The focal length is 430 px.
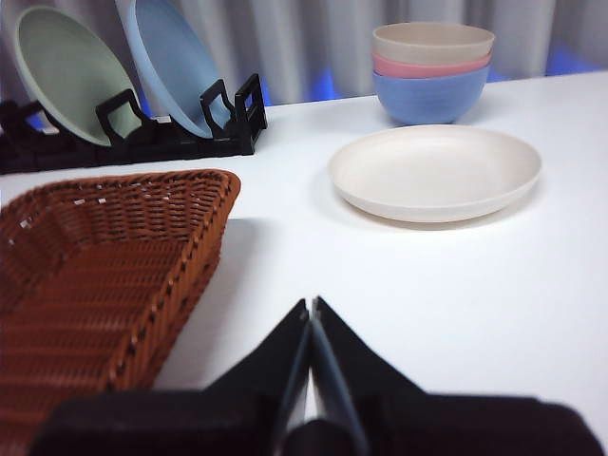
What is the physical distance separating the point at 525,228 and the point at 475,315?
11.7 cm

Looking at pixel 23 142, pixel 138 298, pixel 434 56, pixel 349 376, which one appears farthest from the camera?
pixel 23 142

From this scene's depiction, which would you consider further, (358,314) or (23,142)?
(23,142)

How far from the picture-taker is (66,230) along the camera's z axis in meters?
0.39

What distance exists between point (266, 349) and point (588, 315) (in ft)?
0.82

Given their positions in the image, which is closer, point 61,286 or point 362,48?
point 61,286

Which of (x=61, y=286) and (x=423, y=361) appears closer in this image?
(x=423, y=361)

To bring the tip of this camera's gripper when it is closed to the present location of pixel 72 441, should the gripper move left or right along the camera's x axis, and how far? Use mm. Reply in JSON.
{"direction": "left", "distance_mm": 30}

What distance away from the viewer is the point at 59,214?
1.239 ft

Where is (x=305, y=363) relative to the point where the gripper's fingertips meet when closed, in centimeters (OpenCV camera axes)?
(-0.3, 0.5, -1.5)

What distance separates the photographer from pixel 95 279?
349mm

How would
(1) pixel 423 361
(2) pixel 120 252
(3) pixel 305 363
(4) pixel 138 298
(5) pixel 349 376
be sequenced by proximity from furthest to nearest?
(2) pixel 120 252 > (4) pixel 138 298 > (1) pixel 423 361 > (3) pixel 305 363 > (5) pixel 349 376

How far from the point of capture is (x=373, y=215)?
397 millimetres

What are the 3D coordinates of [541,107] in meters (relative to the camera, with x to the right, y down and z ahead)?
(0.312, -0.162, 0.586)

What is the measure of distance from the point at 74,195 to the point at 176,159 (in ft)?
0.70

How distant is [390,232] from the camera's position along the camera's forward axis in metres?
0.37

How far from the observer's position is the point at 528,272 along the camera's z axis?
30.5 cm

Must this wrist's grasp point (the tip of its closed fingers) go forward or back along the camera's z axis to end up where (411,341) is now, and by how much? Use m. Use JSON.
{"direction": "forward", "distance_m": 0.141}

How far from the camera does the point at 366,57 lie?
711 mm

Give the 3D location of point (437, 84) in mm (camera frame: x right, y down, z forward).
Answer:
(146, -165, 498)

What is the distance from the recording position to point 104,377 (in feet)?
0.64

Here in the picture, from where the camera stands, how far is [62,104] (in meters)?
0.54

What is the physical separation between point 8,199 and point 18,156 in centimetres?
9.6

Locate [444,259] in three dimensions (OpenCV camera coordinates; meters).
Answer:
(0.102, 0.025, 0.329)

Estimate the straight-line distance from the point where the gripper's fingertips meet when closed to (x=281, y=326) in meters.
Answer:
0.02

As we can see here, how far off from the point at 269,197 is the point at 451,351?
26.0 cm

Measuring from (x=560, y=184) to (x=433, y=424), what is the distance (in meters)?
0.42
